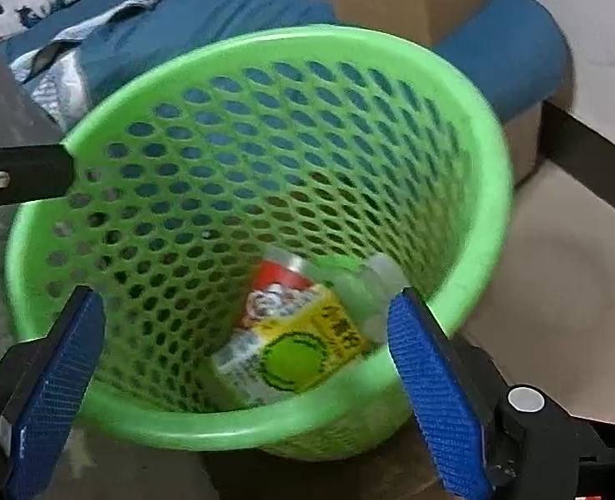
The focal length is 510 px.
[request] What is the distance between point (161, 71) and point (275, 113), measured point to point, in meters? No need to be exact. Just the number.
[reply] 0.09
[request] Find the distance between point (275, 113) and the camera. [meters] No need to be exact. Just the number.
[reply] 0.36
[request] Which is nearer in depth, point (112, 325) or point (77, 369)?
[reply] point (77, 369)
